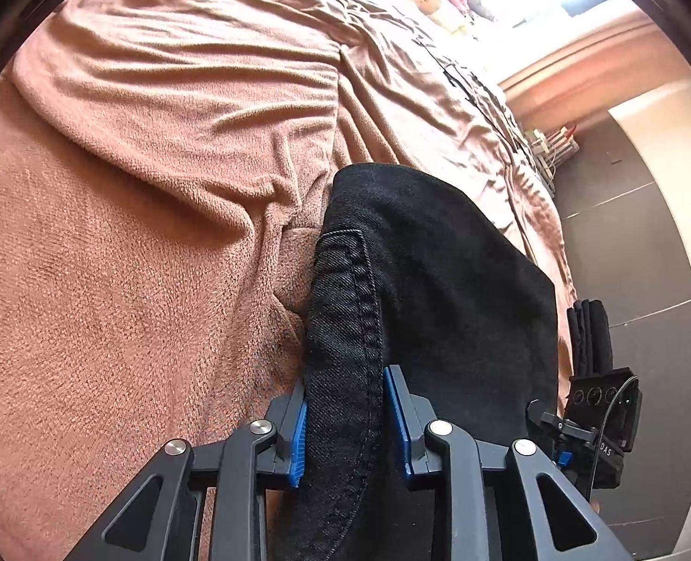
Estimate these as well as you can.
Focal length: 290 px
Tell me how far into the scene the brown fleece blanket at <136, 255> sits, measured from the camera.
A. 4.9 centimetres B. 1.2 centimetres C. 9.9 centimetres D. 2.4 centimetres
C
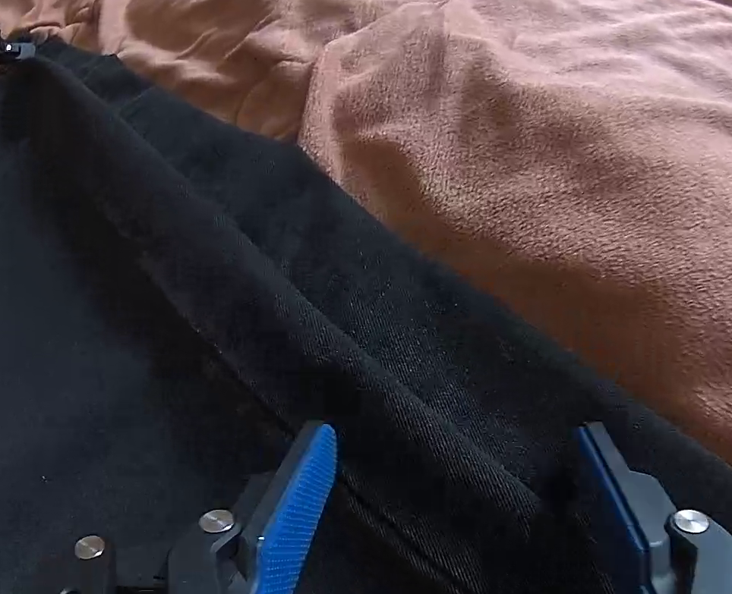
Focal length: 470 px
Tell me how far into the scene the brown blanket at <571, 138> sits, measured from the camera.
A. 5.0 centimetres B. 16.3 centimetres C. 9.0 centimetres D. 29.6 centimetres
B
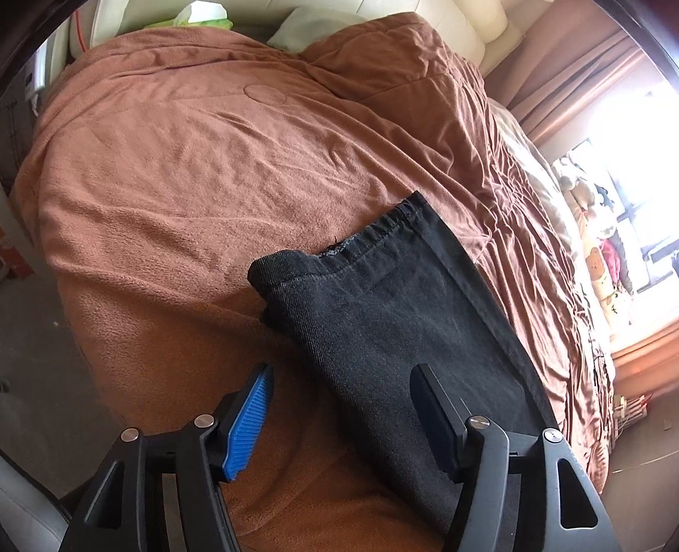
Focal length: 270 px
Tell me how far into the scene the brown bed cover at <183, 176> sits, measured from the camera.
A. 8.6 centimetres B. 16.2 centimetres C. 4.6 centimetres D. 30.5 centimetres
B
